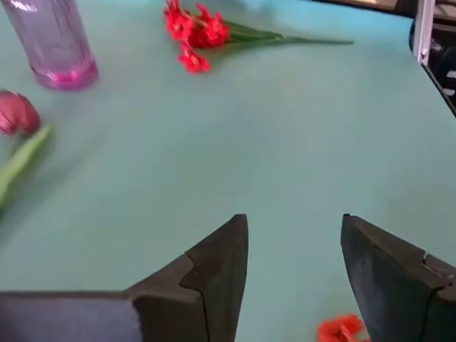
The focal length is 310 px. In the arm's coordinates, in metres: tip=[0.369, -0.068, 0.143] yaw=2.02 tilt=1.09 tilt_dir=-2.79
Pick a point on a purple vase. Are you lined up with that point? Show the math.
Purple vase: pixel (45, 19)
Going straight down, the gripper lands at: (245, 337)
Gap right in the image ≈ -0.216 m
Gap up in the image ≈ 0.244 m
Image right, in the arm's axes = (cos(yaw), sin(yaw)) = (cos(2.02), sin(2.02)) = (-0.434, 0.901)
Image up, in the arm's axes = (-sin(yaw), cos(yaw)) = (-0.901, -0.434)
Move = gap right × image right + gap up × image up = -0.216 × (-0.434, 0.901) + 0.244 × (-0.901, -0.434) = (-0.126, -0.301) m
Goal = tip + move = (0.369, -0.068) + (-0.126, -0.301) = (0.243, -0.369) m
Distance to move = √((-0.126)² + (-0.301)²) = 0.326 m
Lined up (within 0.02 m)? 0.326 ≥ 0.02, so no
